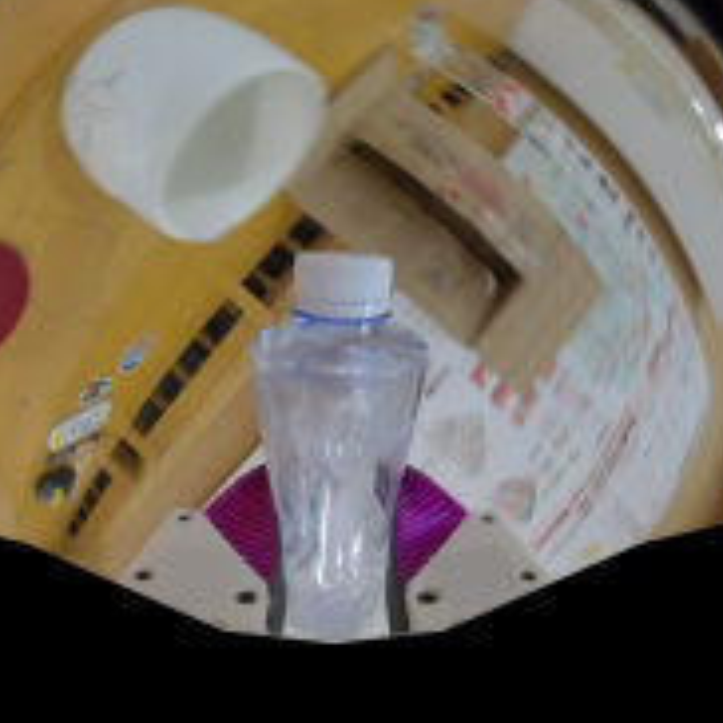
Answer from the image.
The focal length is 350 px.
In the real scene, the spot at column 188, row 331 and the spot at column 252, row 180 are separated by 0.39m, point to point.
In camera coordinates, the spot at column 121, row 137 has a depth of 0.07m.
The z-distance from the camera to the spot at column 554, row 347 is 0.42m.
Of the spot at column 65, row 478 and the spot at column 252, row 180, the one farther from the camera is the spot at column 65, row 478.
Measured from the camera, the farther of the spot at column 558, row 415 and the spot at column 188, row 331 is the spot at column 558, row 415.
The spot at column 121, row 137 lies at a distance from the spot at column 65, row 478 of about 0.49m.
